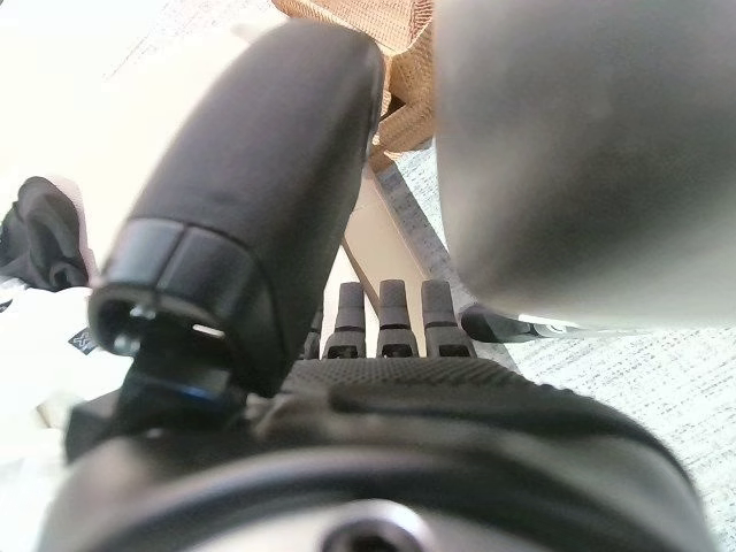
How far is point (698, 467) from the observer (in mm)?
452

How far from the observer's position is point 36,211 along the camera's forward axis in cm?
31.2

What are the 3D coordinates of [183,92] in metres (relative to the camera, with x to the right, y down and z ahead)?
(-0.171, -0.199, 0.382)

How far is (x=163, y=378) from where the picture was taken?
5.2 centimetres

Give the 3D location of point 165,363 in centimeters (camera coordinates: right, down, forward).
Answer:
(-2.7, 1.4, 5.3)

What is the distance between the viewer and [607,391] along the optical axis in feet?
1.612

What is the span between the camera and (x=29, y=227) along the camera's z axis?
12.22 inches

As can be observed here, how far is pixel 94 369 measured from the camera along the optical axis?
279mm

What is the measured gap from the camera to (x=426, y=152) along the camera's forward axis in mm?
778

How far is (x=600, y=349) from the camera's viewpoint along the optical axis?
501 millimetres

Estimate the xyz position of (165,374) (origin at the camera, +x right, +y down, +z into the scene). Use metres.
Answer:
(-0.026, 0.015, 0.053)

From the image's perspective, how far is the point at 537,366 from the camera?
20.66 inches
